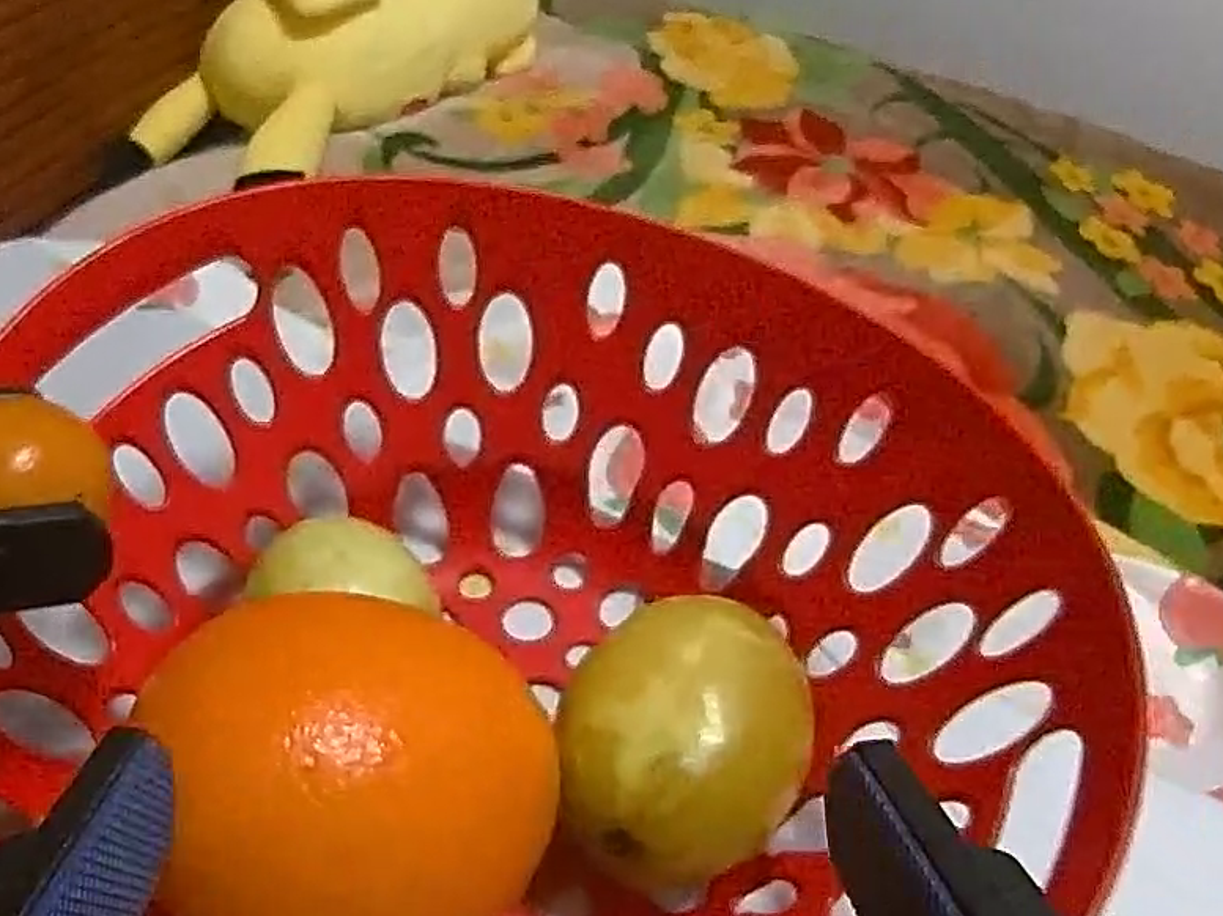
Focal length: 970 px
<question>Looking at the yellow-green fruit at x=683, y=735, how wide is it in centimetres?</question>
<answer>5.9 centimeters</answer>
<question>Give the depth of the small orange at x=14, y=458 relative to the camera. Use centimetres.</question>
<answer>15.3 centimeters</answer>
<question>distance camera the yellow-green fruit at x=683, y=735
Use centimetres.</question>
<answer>18.1 centimeters</answer>
